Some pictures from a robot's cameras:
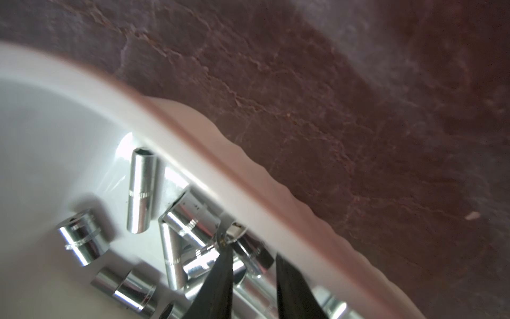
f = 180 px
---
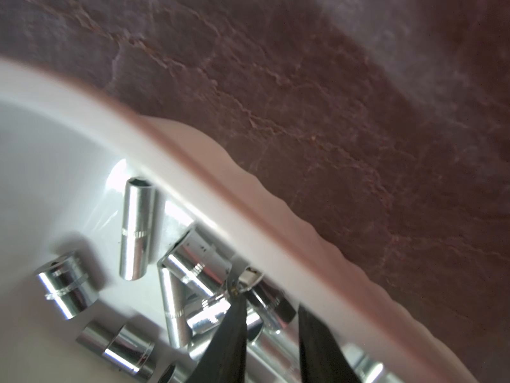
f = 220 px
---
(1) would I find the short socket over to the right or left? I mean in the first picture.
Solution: left
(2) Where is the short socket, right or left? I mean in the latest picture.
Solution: left
